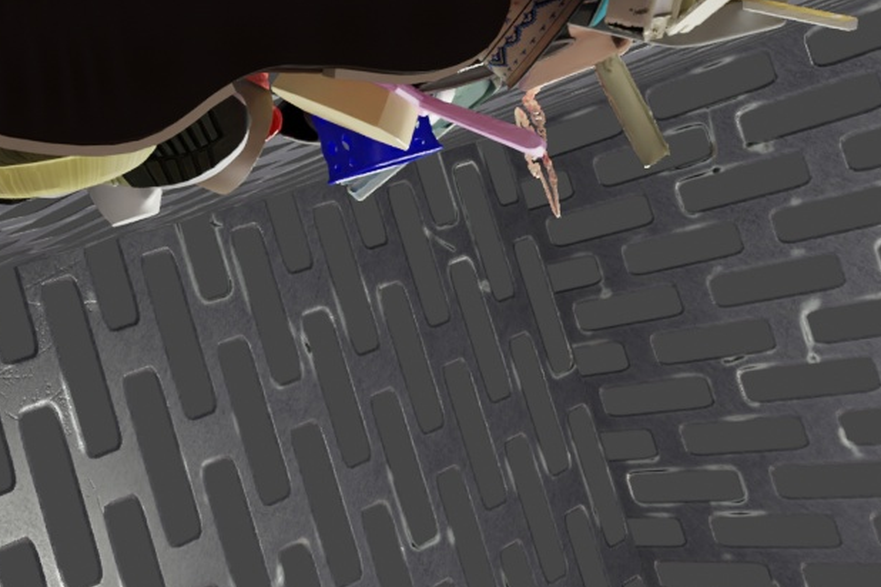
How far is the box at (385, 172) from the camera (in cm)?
133.1
